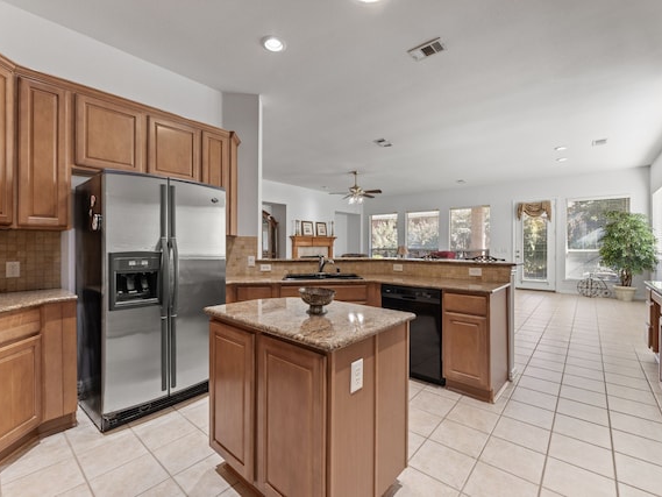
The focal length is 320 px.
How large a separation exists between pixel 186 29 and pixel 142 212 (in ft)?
4.78

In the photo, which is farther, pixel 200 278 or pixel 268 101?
pixel 268 101

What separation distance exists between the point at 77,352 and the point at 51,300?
0.48m

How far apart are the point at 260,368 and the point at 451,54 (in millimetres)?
2883

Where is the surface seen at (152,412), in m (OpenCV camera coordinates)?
(-1.30, 1.20, 2.39)

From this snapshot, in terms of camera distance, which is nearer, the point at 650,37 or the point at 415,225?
the point at 650,37

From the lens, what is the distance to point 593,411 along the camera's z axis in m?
2.39

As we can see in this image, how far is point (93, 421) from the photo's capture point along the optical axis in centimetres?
228

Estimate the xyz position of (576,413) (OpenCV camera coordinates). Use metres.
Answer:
(1.83, 1.23, 2.36)

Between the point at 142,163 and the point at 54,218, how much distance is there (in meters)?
0.73

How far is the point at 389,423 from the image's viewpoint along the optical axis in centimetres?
153

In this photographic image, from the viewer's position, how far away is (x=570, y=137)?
15.8 feet

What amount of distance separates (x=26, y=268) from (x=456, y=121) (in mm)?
4681

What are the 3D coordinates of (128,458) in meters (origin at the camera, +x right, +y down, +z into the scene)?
(-1.19, 1.23, 1.92)

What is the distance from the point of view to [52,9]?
7.62 feet

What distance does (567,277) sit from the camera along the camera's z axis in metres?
7.64

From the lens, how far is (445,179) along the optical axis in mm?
7979

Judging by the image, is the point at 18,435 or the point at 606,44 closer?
the point at 18,435

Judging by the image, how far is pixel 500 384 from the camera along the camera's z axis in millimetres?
2745

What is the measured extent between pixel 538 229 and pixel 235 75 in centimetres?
793

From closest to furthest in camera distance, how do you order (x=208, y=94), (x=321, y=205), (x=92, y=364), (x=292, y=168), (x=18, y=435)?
(x=18, y=435)
(x=92, y=364)
(x=208, y=94)
(x=292, y=168)
(x=321, y=205)

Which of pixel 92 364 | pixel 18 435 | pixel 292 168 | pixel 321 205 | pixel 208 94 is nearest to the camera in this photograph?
pixel 18 435

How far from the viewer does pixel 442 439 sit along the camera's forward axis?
2.07 metres
